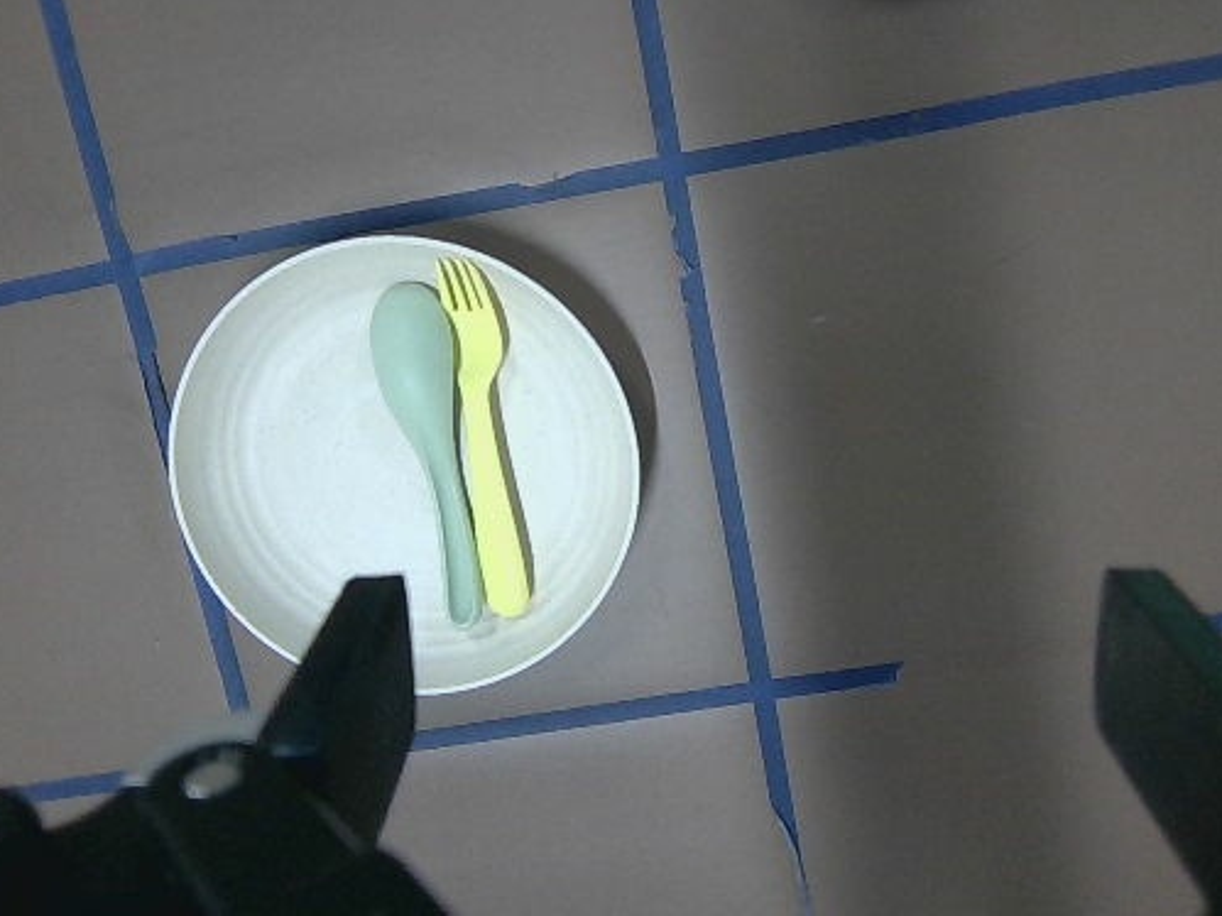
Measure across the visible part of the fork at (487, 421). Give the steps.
Actual size ≈ 15.5 cm
Edge pixels: (464, 261), (515, 615)
Apparent size = sqrt((515 - 464)^2 + (615 - 261)^2) = 358 px
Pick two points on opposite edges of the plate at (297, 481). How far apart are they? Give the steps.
Actual size ≈ 19.6 cm
Edge pixels: (177, 401), (635, 520)
Apparent size = sqrt((635 - 177)^2 + (520 - 401)^2) = 473 px
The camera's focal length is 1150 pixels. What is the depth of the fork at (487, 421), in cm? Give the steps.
Depth = focal length * actual size / apparent size = 1150 * 15.5 / 358 = 49.8 cm
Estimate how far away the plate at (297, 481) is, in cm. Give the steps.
Depth = focal length * actual size / apparent size = 1150 * 19.6 / 473 = 47.7 cm
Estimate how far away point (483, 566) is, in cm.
49.3
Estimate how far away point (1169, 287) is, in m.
0.469
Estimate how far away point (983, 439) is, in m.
0.485
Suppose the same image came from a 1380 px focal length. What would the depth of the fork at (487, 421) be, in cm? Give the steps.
Depth = focal length * actual size / apparent size = 1380 * 15.5 / 358 = 59.7 cm
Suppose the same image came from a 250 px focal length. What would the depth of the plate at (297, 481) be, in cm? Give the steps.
Depth = focal length * actual size / apparent size = 250 * 19.6 / 473 = 10.4 cm
